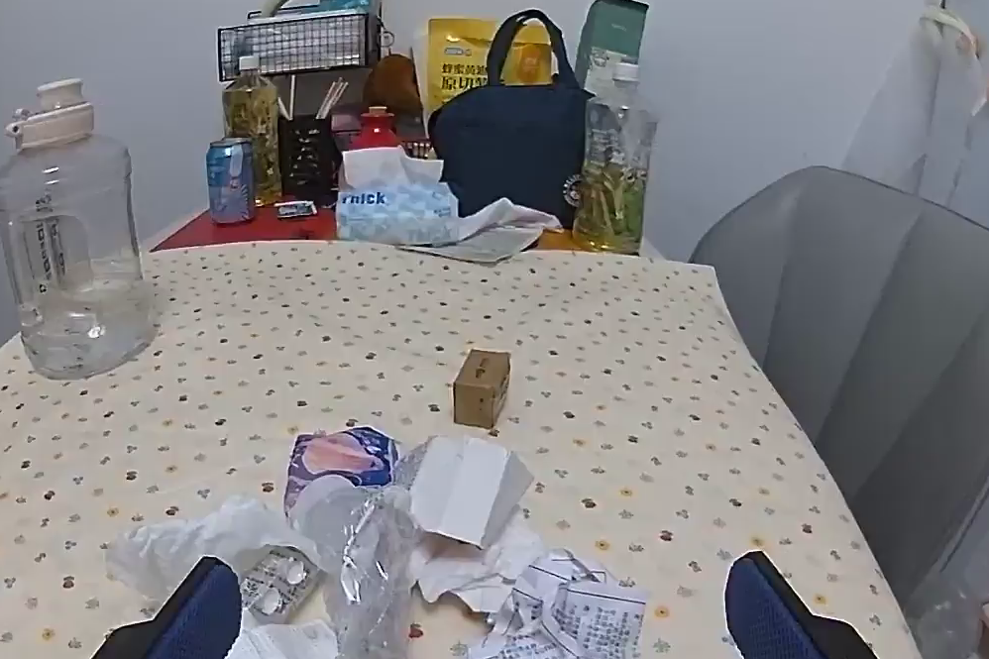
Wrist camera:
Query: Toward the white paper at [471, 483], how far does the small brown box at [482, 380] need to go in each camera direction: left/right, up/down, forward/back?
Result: left by 5 mm / down by 46 mm / back by 121 mm
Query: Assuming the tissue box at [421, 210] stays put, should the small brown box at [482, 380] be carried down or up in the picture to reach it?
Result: up
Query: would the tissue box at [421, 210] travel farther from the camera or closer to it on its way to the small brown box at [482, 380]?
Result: closer
